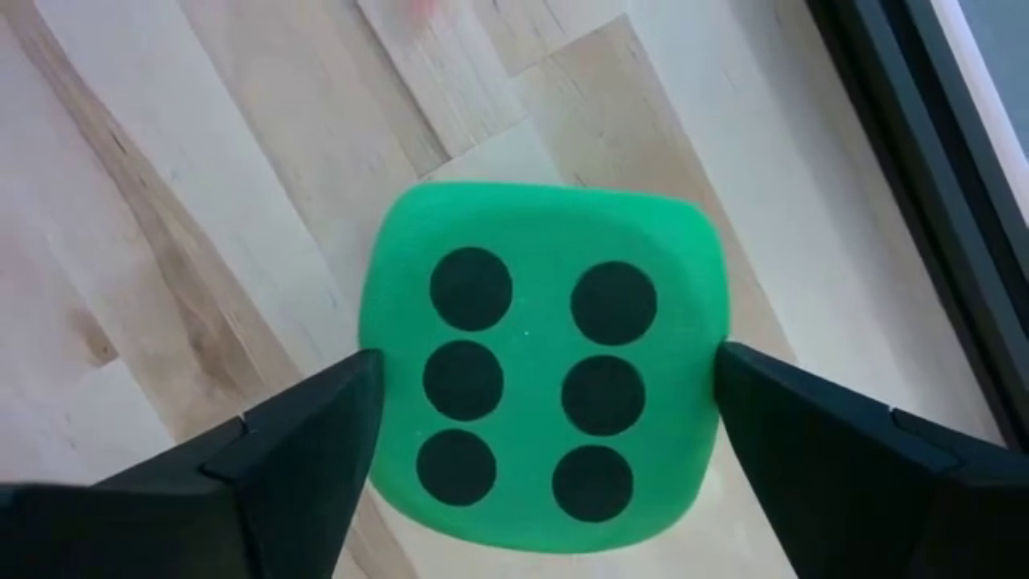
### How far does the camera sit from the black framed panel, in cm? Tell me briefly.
15.4 cm or so.

